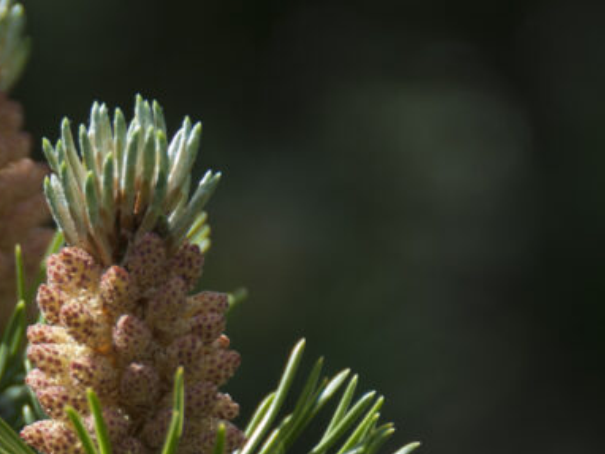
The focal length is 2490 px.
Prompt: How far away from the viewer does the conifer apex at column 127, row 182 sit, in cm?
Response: 30.0 centimeters

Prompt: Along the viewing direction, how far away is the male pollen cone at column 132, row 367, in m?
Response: 0.296 meters

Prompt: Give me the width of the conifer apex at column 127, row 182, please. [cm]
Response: 2.0 centimeters

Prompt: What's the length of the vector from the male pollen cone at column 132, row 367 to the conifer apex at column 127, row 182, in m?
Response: 0.023 meters

